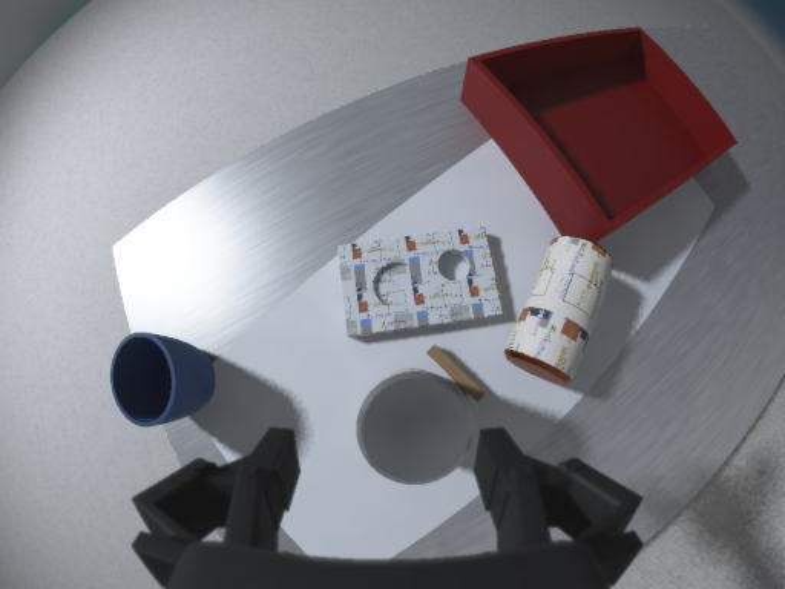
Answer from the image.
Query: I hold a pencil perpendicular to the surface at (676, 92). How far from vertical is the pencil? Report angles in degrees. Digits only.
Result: 90
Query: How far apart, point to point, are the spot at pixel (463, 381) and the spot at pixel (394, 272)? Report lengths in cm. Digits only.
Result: 12
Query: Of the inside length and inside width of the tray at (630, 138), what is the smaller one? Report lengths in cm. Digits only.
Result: 21
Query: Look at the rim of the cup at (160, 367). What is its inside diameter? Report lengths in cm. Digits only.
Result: 8
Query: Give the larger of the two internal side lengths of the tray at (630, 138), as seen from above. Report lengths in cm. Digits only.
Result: 32
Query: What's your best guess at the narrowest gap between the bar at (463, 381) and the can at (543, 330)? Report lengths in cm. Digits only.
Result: 3
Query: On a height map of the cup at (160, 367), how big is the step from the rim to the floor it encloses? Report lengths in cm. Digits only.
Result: 8
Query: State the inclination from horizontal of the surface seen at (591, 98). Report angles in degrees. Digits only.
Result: 0
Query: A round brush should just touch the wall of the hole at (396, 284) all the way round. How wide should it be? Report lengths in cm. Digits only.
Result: 4
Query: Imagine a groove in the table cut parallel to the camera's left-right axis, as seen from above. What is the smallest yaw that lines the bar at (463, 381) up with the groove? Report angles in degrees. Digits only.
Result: 45
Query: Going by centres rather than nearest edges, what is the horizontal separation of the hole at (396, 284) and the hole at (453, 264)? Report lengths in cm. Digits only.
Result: 6
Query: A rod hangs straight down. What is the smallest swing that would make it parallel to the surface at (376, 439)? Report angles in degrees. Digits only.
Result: 90
